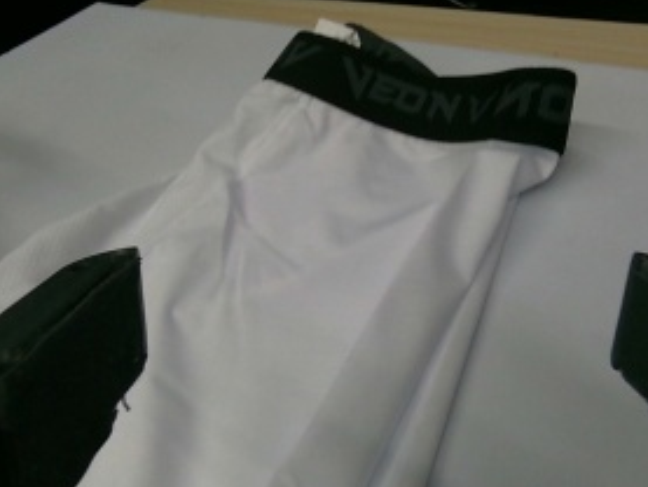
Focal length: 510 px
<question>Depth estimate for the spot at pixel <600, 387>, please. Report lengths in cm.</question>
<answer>16.2 centimetres</answer>
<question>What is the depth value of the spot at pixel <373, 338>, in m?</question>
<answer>0.180 metres</answer>
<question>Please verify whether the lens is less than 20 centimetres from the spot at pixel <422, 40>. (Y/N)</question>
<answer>N</answer>
